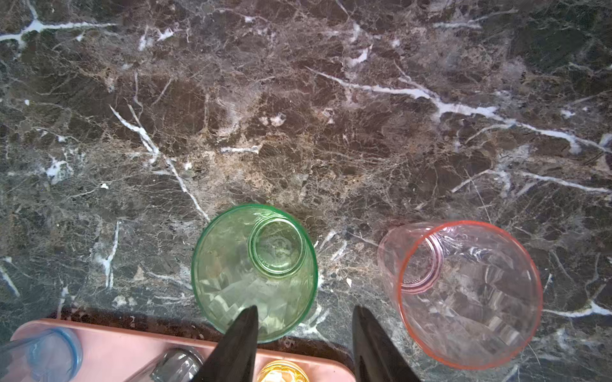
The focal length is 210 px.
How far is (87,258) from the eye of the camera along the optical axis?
9.60 inches

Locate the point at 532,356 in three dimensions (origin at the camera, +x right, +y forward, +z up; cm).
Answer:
(22.6, 21.1, -14.6)

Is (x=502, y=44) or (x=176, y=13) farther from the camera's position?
(x=176, y=13)

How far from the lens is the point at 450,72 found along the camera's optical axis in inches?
8.70

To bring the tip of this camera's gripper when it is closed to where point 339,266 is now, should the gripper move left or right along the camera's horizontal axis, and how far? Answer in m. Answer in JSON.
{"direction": "right", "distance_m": 0.039}

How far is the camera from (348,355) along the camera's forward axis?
0.728ft

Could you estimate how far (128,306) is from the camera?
239mm

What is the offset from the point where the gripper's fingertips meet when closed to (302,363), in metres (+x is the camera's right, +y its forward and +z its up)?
(0.000, 0.126, -0.108)

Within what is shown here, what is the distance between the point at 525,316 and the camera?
13.2cm

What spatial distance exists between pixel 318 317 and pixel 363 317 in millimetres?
162

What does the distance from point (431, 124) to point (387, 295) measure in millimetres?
171

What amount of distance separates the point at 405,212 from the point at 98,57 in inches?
14.99

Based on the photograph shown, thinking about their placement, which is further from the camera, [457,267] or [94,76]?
[94,76]

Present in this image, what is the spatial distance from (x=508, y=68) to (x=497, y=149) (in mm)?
78

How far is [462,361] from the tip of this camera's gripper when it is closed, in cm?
11.5

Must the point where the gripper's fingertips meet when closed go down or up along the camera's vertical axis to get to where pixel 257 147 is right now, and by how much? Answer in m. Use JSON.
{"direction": "up", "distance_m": 0.101}

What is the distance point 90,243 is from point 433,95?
40.5cm

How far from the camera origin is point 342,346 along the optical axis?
22.2 cm

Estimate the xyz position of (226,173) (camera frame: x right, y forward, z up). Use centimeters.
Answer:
(-8.4, 23.5, 2.4)

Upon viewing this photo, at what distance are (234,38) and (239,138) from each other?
0.343 ft

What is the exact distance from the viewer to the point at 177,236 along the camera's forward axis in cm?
23.7

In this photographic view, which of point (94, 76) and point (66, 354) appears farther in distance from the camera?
point (94, 76)

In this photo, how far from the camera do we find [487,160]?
0.22 metres

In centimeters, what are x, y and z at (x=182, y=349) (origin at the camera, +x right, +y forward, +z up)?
(-12.7, 22.5, -14.9)

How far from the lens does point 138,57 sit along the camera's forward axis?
0.803ft
